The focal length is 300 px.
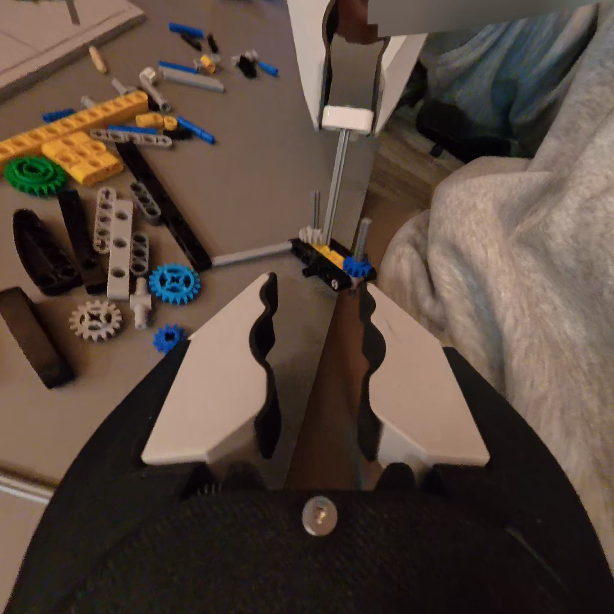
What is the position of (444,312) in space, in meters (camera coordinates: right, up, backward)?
(0.082, -0.003, -0.174)

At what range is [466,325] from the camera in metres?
0.157

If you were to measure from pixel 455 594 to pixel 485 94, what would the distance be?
0.362 meters

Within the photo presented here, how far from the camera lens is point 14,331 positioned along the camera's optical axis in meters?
0.113

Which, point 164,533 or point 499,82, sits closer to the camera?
point 164,533

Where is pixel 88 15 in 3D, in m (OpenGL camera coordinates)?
(-0.142, 0.191, -0.209)

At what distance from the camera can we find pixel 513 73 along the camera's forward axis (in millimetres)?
255

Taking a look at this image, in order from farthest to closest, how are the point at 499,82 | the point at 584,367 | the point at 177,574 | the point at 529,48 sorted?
the point at 499,82 > the point at 529,48 > the point at 584,367 > the point at 177,574

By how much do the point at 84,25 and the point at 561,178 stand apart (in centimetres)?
31.7

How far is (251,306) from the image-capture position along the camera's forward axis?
0.111 meters

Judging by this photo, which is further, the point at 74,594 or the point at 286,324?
the point at 286,324

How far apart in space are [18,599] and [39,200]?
0.530ft

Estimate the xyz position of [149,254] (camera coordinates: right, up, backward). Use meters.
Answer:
(-0.074, 0.025, -0.148)

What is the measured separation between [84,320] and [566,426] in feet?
0.673

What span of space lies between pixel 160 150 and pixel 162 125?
0.021m

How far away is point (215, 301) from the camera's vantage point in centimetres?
15.8

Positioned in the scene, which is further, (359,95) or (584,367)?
(359,95)

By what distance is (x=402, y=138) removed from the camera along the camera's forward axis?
0.463 meters

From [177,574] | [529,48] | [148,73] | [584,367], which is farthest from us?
[529,48]

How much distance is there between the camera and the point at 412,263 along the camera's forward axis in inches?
8.21

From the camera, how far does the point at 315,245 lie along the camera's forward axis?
6.60 inches

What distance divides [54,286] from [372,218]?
0.662ft

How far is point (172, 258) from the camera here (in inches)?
6.31
